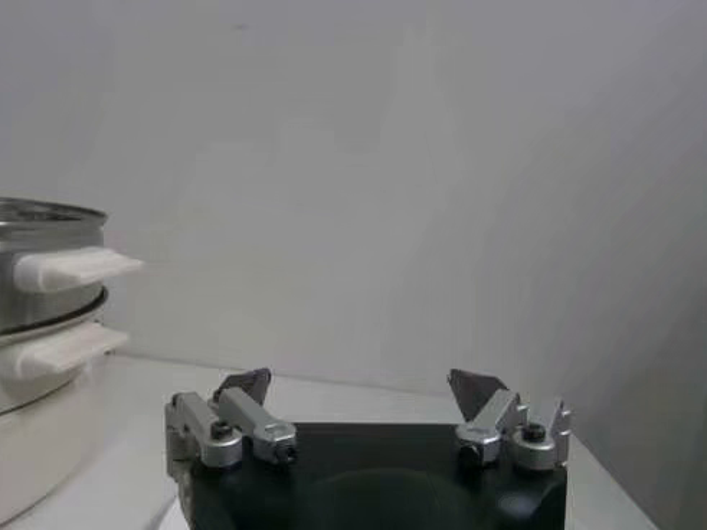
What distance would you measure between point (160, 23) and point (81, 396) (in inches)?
18.94

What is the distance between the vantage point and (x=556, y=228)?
2.002ft

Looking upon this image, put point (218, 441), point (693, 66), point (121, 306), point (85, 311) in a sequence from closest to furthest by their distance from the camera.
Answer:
1. point (218, 441)
2. point (85, 311)
3. point (693, 66)
4. point (121, 306)

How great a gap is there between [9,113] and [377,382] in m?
0.636

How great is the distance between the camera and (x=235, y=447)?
0.463 feet

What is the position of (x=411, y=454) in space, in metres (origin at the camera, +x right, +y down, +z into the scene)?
(0.018, 0.060, 0.150)

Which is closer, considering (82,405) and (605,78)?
(82,405)

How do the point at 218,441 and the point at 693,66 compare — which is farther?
the point at 693,66

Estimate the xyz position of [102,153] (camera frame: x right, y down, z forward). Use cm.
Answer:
(-34.5, -15.3, 63.5)

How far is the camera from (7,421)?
1.002 feet

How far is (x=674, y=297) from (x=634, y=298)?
5.0 cm

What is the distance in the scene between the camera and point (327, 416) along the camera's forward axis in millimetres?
565

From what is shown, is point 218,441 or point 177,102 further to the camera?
point 177,102

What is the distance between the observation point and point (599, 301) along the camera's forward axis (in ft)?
2.039

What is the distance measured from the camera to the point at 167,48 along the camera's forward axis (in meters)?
0.610

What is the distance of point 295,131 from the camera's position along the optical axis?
2.022 feet

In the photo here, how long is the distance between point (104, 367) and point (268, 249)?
0.898 ft

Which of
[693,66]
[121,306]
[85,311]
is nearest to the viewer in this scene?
[85,311]

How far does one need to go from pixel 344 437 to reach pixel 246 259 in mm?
510

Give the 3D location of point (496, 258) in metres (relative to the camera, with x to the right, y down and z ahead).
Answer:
(0.185, -0.008, 0.621)

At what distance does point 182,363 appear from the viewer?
2.201 ft

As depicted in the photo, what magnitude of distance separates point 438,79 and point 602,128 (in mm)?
211

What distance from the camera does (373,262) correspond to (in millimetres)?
633
